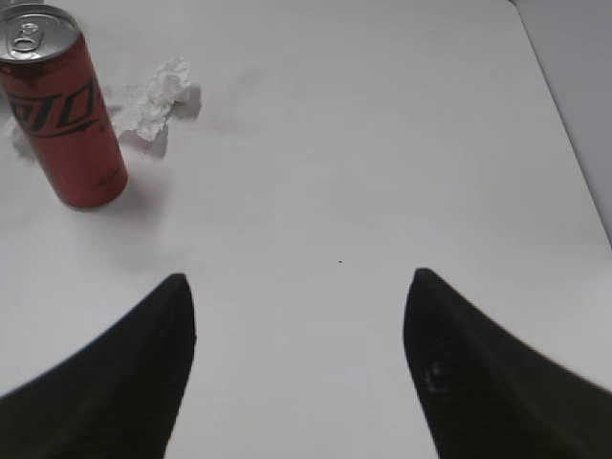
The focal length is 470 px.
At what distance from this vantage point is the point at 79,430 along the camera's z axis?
0.061m

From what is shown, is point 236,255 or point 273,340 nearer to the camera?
point 273,340

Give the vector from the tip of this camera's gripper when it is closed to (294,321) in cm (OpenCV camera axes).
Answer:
(-0.9, 5.4, 21.6)

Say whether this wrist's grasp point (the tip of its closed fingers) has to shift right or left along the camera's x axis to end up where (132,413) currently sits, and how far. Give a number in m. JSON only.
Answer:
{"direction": "left", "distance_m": 0.029}

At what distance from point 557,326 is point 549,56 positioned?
13.39 inches

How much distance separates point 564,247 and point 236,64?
0.359 meters

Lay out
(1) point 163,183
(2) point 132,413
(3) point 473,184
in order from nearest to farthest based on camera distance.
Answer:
(2) point 132,413
(1) point 163,183
(3) point 473,184

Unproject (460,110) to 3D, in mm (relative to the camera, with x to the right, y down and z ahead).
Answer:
(160, -106, 494)

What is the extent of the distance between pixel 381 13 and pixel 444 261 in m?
0.351

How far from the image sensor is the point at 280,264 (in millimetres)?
363

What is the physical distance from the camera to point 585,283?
1.260ft

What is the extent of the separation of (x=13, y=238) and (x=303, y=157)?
0.785ft

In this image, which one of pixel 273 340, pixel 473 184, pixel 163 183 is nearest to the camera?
pixel 273 340

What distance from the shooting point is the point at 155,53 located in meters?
0.491

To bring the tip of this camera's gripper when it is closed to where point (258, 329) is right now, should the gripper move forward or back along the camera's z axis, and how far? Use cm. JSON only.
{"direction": "forward", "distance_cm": 21.0}

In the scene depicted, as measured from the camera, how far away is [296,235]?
38.1cm

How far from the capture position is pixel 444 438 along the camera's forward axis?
3.86 inches

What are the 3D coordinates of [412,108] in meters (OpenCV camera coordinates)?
(0.108, -0.107, 0.487)

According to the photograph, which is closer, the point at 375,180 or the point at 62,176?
the point at 62,176

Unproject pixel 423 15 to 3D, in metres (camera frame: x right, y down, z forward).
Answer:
(0.144, -0.246, 0.593)

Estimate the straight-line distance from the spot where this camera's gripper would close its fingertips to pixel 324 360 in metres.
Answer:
0.216

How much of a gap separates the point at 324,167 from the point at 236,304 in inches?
6.03

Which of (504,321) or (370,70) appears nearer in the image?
(504,321)

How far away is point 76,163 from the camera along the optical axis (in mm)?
332

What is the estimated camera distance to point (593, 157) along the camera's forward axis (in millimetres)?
456

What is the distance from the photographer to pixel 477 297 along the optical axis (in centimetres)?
36.5
